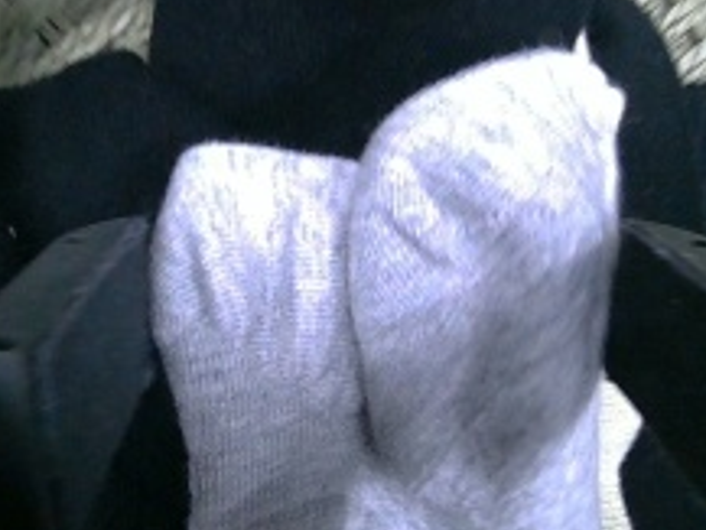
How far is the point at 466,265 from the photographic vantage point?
0.308ft

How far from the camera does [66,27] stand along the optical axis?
141 millimetres

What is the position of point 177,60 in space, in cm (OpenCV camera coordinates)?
(-3.3, -3.8, 13.0)

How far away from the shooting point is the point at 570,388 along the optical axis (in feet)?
0.311

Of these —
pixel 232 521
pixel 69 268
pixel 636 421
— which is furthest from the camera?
pixel 636 421

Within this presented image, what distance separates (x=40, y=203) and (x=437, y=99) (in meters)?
0.068

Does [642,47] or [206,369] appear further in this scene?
[642,47]

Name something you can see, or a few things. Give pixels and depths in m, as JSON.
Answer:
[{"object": "grey sock", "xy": [411, 349], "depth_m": 0.099}]

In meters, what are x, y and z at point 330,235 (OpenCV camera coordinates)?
(-0.003, -0.004, 0.100)

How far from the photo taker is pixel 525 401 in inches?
3.90

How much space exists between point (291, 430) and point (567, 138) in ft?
0.182

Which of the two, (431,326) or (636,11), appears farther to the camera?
(636,11)

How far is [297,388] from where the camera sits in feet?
0.333

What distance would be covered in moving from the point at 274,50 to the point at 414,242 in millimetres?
53

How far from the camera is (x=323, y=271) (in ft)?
0.329

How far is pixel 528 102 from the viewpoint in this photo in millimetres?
90

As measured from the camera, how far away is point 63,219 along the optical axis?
0.116 m

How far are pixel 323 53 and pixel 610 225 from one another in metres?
0.062
